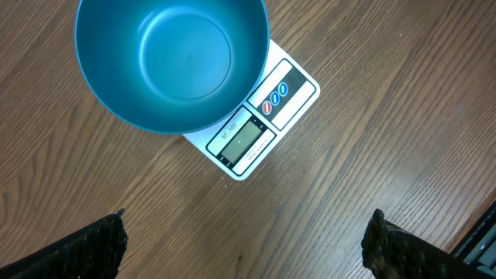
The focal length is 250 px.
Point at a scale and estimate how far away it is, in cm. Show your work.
Position in the image: (263, 123)
Edge pixels: (211, 160), (299, 65)
Span in the image = sqrt((299 - 211)^2 + (160 - 65)^2) = 129 px
Actual span ≈ 15.3 cm
Depth = focal length * actual span / span in the image = 250 * 15.3 / 129 = 29.7 cm
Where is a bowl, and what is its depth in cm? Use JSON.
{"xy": [171, 57], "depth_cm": 27.6}
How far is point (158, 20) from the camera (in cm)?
27.2
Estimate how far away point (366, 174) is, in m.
0.316
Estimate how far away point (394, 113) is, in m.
0.315
